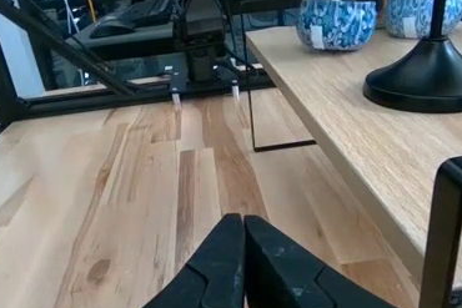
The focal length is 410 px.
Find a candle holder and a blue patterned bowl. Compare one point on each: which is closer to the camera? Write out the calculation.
Candle holder: pixel (433, 82), depth ~ 20.2 cm
Blue patterned bowl: pixel (336, 21), depth ~ 31.2 cm
Depths: 20.2 < 31.2
Closer: candle holder
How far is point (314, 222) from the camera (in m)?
0.37
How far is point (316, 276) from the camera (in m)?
0.07
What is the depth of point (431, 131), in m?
0.18
